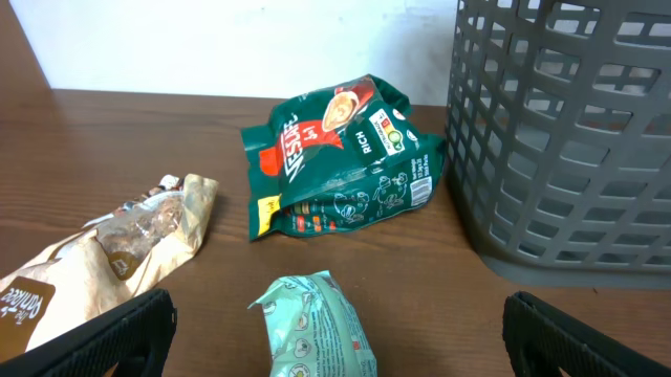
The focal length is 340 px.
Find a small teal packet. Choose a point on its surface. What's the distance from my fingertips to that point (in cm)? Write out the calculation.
Where the fingertips would meet: pixel (334, 309), depth ~ 9.5 cm
Small teal packet: pixel (320, 347), depth ~ 20.1 cm
Forward = object depth - fingertip depth = 20.1 - 9.5 = 10.6 cm
Right of the fingertips ~ -0.9 cm
Down from the fingertips ~ 6.0 cm
Straight-line distance = sqrt(forward**2 + right**2 + down**2) = sqrt(10.6**2 + (-0.9)**2 + 6.0**2) = 12.2 cm
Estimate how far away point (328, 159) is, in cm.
32.0
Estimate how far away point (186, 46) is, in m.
0.571
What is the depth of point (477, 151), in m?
0.308
